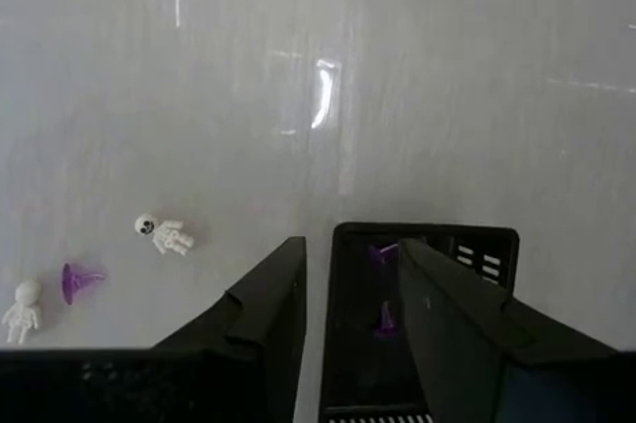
1. Coming at the white skeleton at pixel x=171, y=239 from the side nearest the gripper: is that from the right or left in the image?
right
2. Of left or right, which half of the picture contains the white skeleton at pixel x=171, y=239?
left
